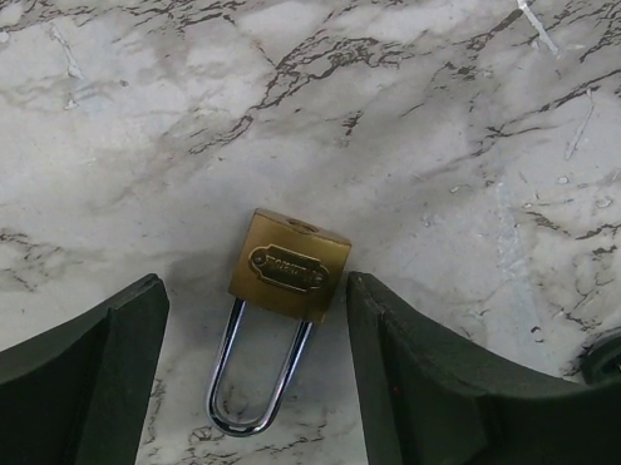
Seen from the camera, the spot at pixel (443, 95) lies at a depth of 14 cm.
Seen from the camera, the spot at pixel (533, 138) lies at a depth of 14 cm.
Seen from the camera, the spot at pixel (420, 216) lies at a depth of 15 cm.
